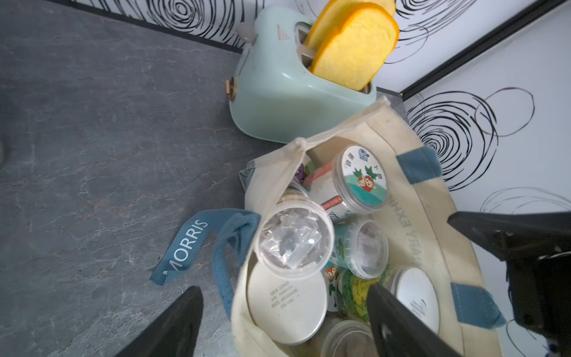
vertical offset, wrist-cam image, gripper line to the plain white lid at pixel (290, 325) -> 11.5 centimetres down
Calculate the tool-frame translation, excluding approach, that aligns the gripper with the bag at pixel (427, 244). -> 18.6 centimetres right, 9.9 centimetres down
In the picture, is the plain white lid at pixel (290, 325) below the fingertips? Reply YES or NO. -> YES
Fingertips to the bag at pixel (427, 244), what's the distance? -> About 24.9 centimetres
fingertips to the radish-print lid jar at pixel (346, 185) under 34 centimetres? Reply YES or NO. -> YES
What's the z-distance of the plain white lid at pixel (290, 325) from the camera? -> About 19.1 centimetres
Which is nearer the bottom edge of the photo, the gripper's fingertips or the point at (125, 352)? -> The point at (125, 352)
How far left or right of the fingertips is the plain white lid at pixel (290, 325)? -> 0.6 centimetres right
